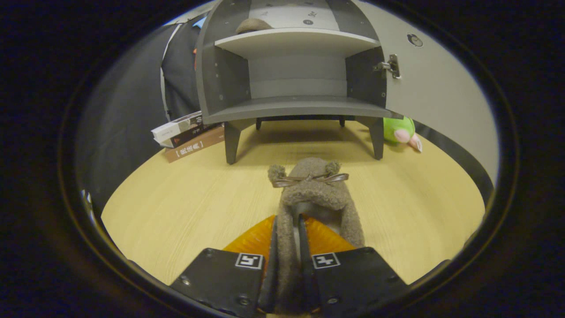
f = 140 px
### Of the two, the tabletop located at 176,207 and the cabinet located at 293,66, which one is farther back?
cabinet

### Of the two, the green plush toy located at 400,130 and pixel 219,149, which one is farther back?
pixel 219,149

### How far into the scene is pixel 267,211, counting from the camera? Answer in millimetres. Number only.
185

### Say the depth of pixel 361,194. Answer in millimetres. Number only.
189

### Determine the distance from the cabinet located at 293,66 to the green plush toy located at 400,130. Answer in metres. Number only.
0.402

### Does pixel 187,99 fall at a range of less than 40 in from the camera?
Yes.

